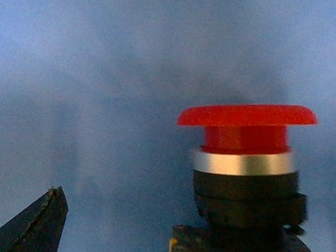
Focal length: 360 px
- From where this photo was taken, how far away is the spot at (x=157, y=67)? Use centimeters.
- 13.3 cm
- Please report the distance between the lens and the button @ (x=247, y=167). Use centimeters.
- 9.2 cm
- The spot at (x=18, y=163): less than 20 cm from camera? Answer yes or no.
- yes
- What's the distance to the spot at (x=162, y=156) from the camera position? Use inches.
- 5.0 in
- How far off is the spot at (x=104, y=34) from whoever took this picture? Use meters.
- 0.134 m
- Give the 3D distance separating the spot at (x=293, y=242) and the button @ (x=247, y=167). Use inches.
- 0.9 in
